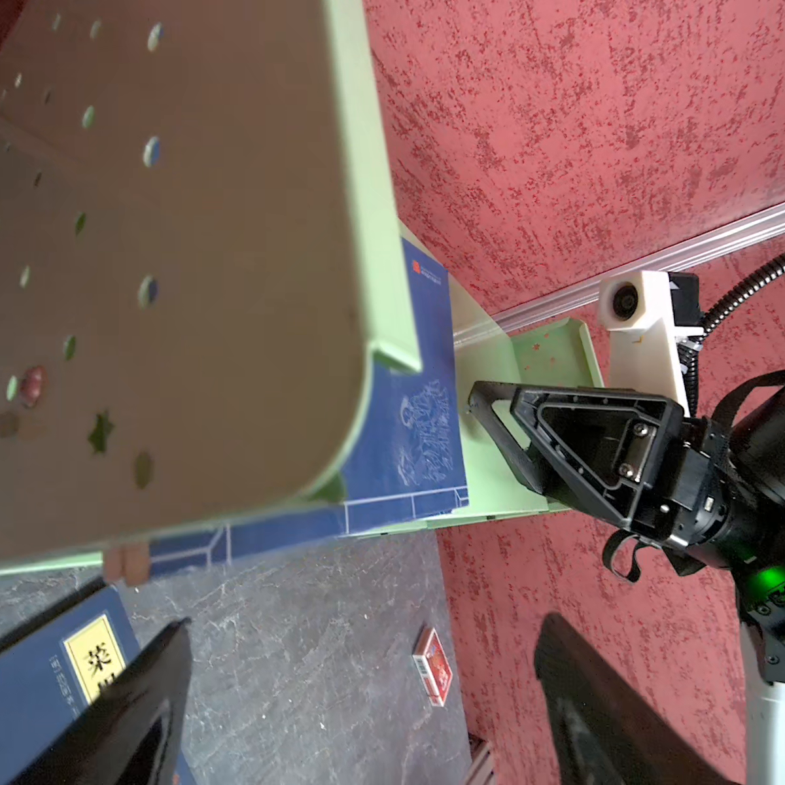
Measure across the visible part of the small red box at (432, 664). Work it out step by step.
Physical size ≈ 10.5 cm
Edges: (421, 635), (446, 699)
Apparent size = √((446 − 421)² + (699 − 635)²) = 69 px
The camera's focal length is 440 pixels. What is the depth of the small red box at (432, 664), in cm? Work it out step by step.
Depth = focal length × physical size ÷ apparent size = 440 × 10.5 ÷ 69 = 67.0 cm
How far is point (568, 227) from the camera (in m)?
0.658
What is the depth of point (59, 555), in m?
0.087
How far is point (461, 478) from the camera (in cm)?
23.7
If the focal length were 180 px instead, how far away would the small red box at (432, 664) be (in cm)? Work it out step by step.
Depth = focal length × physical size ÷ apparent size = 180 × 10.5 ÷ 69 = 27.4 cm
